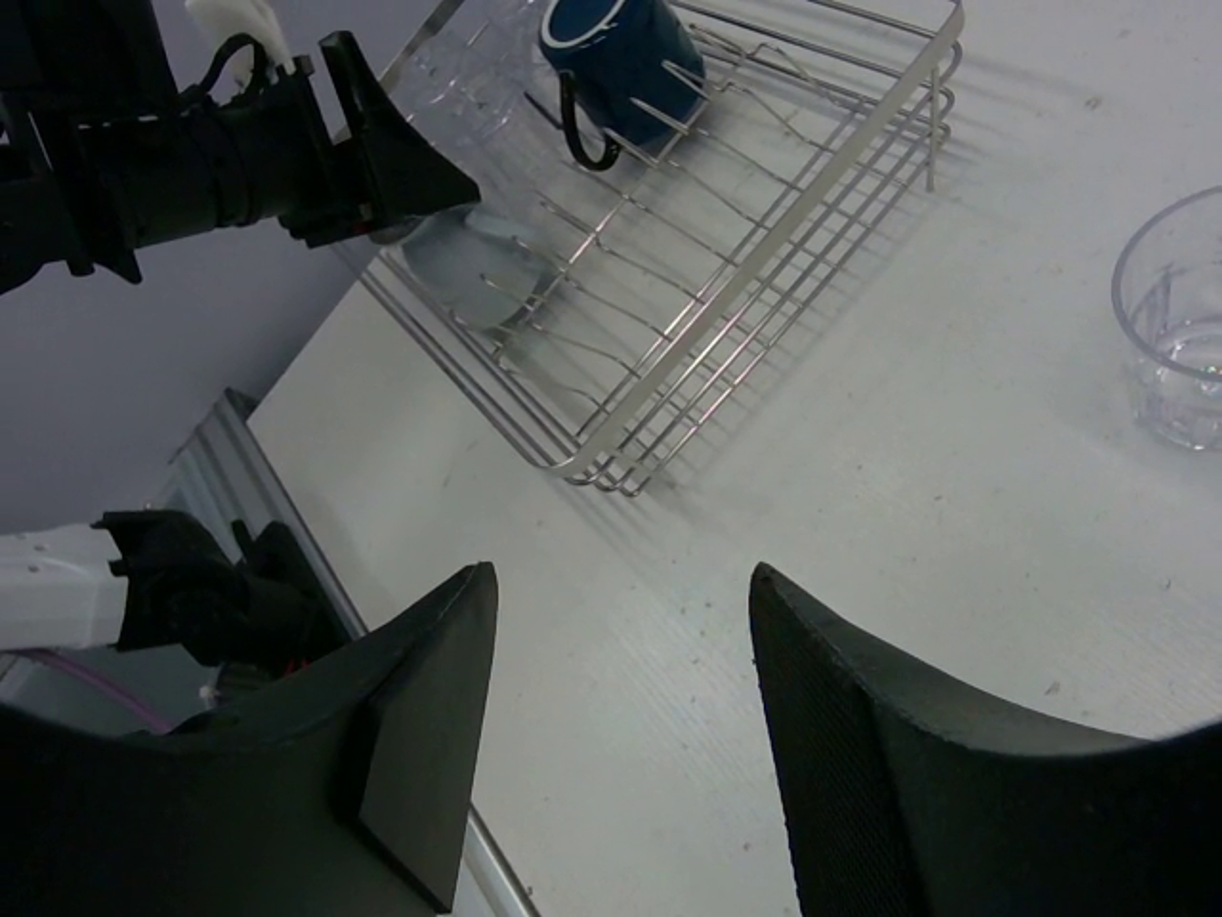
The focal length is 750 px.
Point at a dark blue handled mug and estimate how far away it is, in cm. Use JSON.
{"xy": [608, 48], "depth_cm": 46.5}
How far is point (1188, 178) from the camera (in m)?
0.367
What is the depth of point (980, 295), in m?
0.400
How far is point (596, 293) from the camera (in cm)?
54.2
